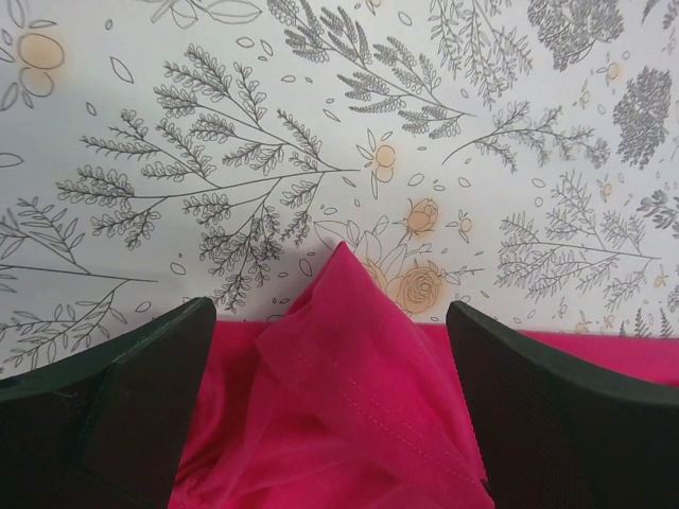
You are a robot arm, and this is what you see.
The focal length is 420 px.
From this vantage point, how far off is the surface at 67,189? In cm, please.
14.9
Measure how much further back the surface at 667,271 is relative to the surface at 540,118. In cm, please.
8.8
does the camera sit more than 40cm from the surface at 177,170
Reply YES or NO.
NO
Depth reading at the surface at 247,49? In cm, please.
16.3
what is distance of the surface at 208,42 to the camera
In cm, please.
15.7
